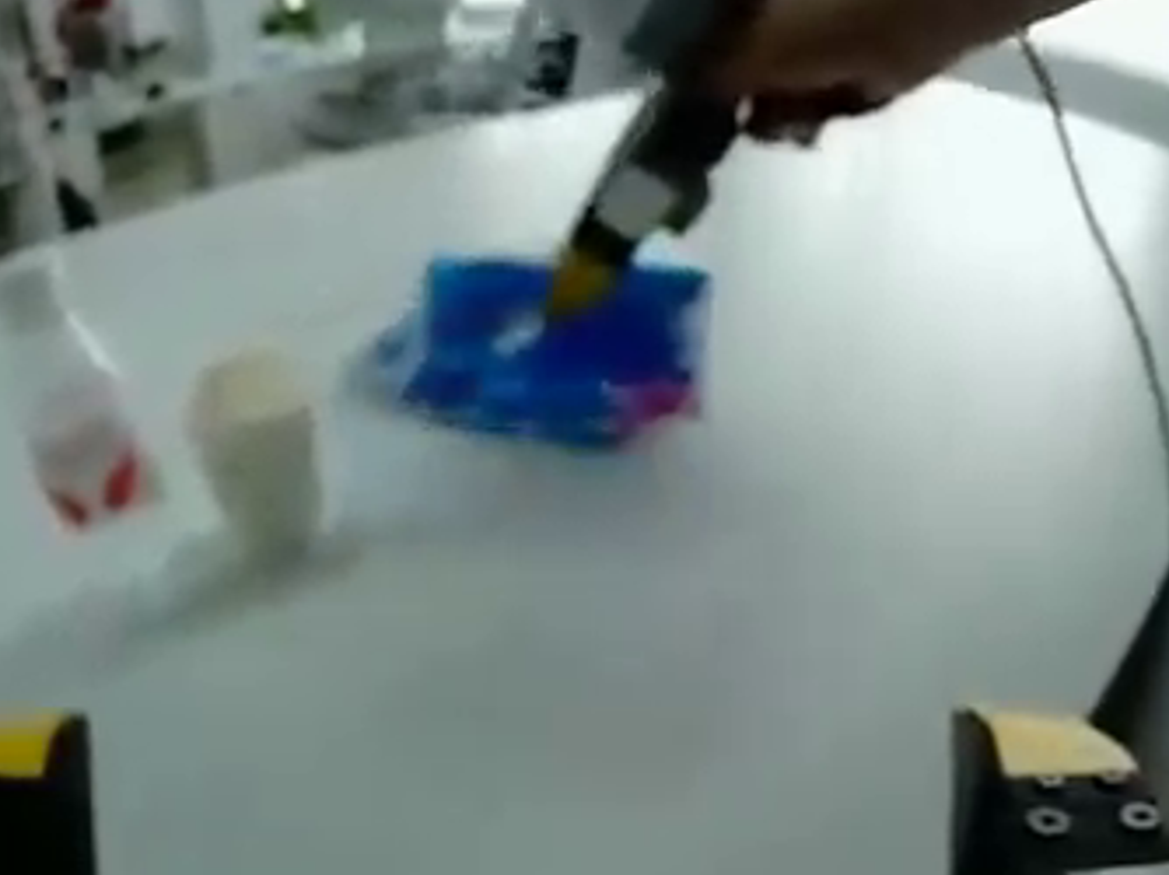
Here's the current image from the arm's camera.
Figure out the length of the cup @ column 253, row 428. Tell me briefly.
It comes to about 10.2 centimeters.
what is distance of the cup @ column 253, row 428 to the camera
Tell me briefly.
It's about 31.0 centimeters away.
